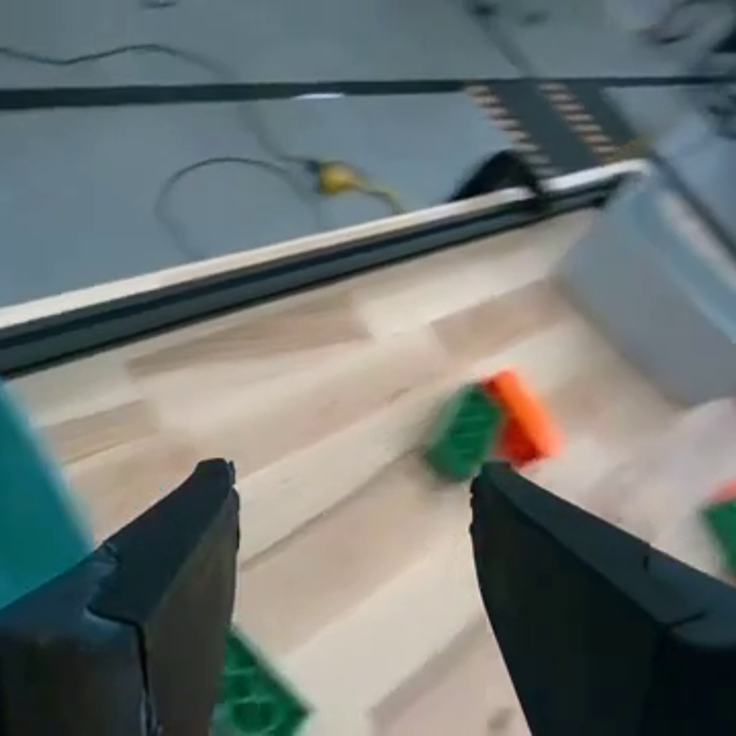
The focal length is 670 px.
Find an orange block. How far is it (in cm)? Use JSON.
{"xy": [528, 440], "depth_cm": 43.7}
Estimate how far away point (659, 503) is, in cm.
50.1
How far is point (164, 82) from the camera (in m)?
1.838
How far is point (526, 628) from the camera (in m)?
0.084
